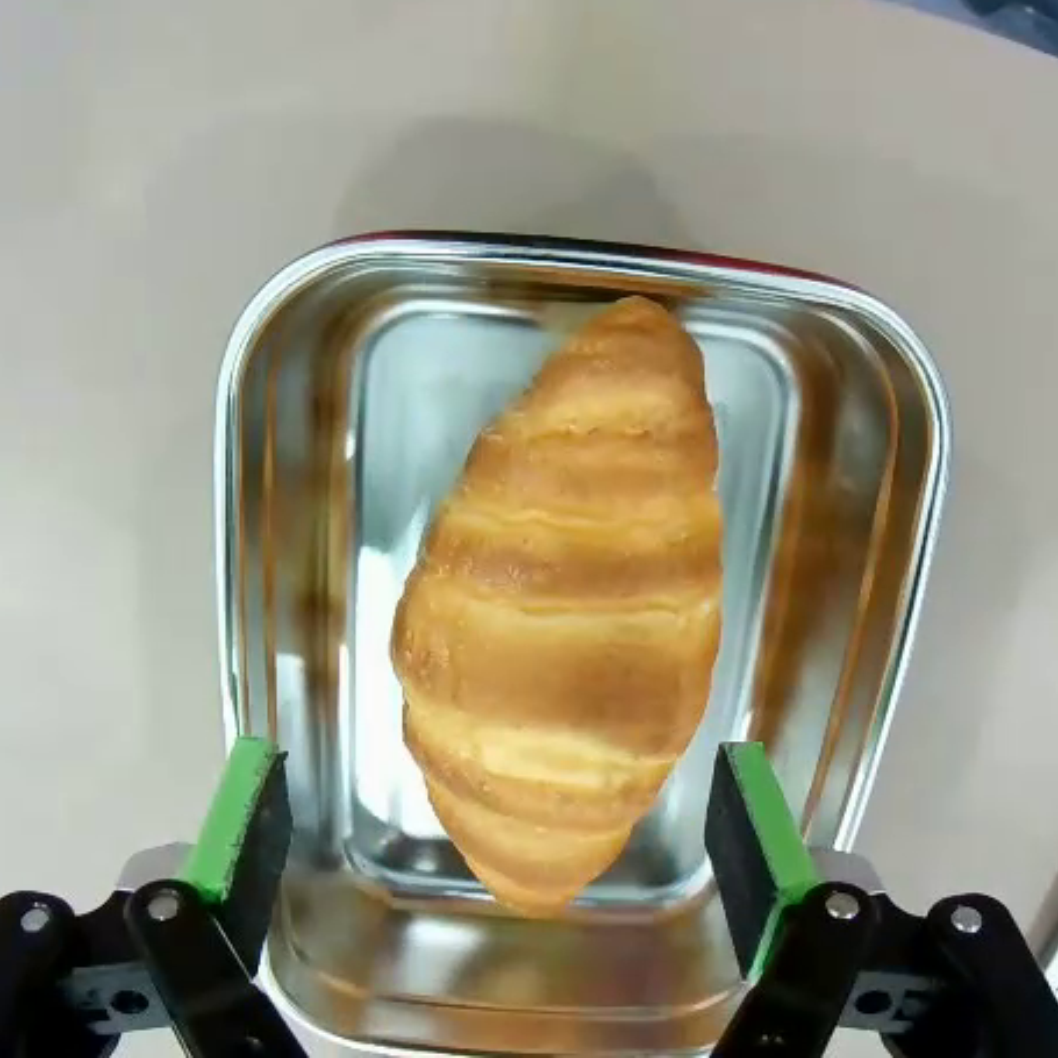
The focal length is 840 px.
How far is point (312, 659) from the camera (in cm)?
19.4
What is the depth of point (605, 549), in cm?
14.8
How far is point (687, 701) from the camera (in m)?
0.158
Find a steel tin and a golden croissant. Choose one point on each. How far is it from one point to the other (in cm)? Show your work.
Steel tin: pixel (284, 408), depth ≈ 15.6 cm
Golden croissant: pixel (563, 594), depth ≈ 14.9 cm
Gap across the image ≈ 6.3 cm
Depth gap = 15.6 - 14.9 = 0.7 cm
Distance = √(gap across the image² + depth gap²) = √(6.3² + 0.7²) = 6.3 cm
